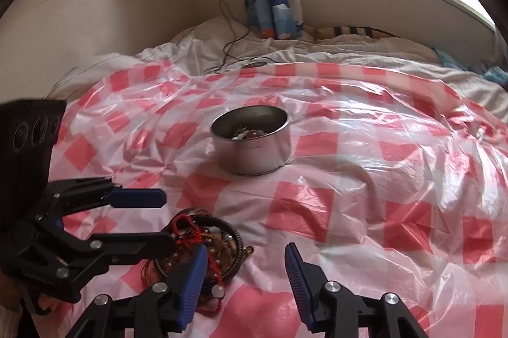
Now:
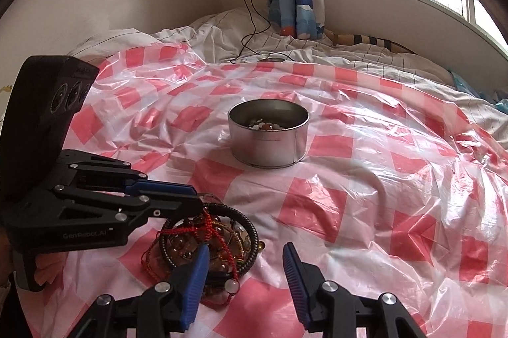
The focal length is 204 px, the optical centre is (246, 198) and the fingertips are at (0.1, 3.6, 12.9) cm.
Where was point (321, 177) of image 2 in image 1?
[306, 177]
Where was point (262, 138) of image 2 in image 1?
[244, 147]
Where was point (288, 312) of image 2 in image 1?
[280, 315]
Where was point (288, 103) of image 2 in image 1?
[269, 107]
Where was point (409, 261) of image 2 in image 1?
[405, 251]
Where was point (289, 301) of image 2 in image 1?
[281, 305]
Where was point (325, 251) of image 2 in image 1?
[316, 252]
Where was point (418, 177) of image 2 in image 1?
[408, 162]
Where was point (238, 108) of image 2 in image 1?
[221, 120]
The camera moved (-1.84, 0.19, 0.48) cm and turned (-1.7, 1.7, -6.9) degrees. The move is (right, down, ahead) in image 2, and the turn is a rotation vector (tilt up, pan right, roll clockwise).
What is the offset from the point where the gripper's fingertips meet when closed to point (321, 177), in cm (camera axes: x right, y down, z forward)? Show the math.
In image 1: (306, 177)
Lens distortion: too large to triangulate
Depth by eye ≈ 20.4 cm
Right of the camera ≈ 7.9 cm
Down from the camera ≈ -2.3 cm
Offset = (right, down, depth) - fingertips = (7.9, -2.3, 20.4) - (0.1, 3.6, 12.9) = (7.8, -5.9, 7.5) cm
Would the fingertips close on that exact spot? no
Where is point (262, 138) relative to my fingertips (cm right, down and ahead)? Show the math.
In image 1: (244, 147)
Lens distortion: small
Corrected for the turn = (244, 147) rotated by (1.7, -1.7, 6.9) degrees = (244, 140)
Parallax in x = 244 - 262 = -18 px
Pixels from centre = 244 - 246 = -2 px
Depth = (focal length × move right - pixels from centre × move ahead) / parallax = (204 × (-1.84) - (-2) × 0.48) / (-18) = (-375.36 - (-0.96)) / (-18) = -374.4 / (-18) = 20.8 cm
Right of the camera ≈ 1.7 cm
Down from the camera ≈ -6.4 cm
Offset = (right, down, depth) - fingertips = (1.7, -6.4, 20.8) - (0.1, 3.6, 12.9) = (1.6, -10.0, 7.9) cm
Would the fingertips close on that exact spot? no
